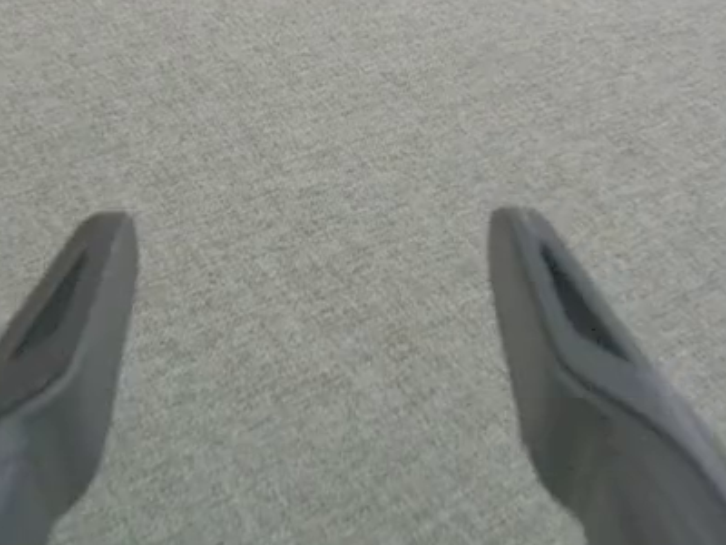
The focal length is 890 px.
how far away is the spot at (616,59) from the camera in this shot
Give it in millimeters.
about 251 millimeters
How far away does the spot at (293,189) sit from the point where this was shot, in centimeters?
about 19.0 centimeters
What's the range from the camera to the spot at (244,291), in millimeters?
about 169 millimeters
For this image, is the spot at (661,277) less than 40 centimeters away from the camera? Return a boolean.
true
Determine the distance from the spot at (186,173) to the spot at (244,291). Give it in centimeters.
about 3.6 centimeters
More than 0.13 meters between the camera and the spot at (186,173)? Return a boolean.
true
